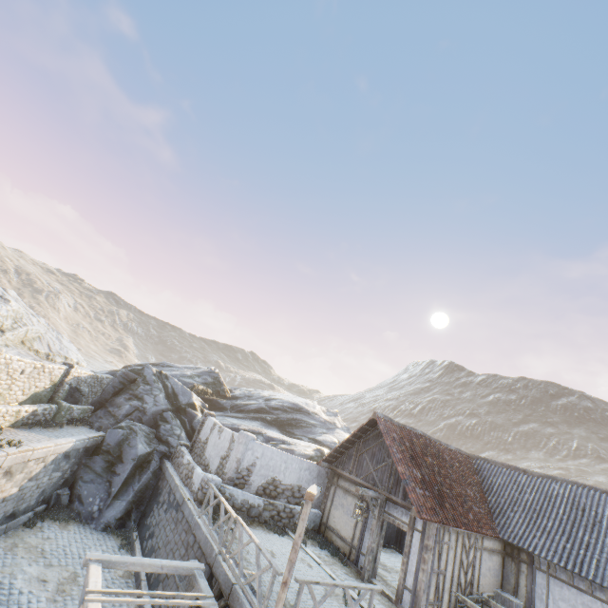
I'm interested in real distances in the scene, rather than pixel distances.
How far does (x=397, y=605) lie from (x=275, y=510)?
577 cm

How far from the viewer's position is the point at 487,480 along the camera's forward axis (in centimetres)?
1533

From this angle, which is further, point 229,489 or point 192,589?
point 229,489

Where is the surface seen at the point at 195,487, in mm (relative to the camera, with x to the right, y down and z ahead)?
(-4928, 8329, 13773)

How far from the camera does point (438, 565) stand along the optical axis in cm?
1061

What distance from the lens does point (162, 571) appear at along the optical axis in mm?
8398

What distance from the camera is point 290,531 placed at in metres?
13.7

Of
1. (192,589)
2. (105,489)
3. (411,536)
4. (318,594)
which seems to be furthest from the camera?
(105,489)

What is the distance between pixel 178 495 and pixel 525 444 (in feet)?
314

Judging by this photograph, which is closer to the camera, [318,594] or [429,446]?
[318,594]

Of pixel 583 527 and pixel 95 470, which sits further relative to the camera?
pixel 95 470

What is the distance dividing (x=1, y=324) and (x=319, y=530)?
75.3 feet

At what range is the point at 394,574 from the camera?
43.6ft

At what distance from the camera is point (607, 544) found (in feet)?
35.8

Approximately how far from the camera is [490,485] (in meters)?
15.0

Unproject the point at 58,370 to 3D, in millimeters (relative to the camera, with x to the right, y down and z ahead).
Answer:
(-13960, 3753, 17281)

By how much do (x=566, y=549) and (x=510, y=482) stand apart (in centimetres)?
348

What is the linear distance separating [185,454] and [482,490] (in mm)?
15393

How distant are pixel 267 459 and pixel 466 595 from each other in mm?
8941

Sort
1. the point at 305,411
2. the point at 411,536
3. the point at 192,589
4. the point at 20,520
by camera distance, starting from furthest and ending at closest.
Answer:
1. the point at 305,411
2. the point at 20,520
3. the point at 411,536
4. the point at 192,589

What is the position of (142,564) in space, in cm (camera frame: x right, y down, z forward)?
(-435, 700, 816)

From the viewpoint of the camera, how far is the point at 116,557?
8.01 meters

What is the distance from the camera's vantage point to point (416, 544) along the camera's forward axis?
1084 cm
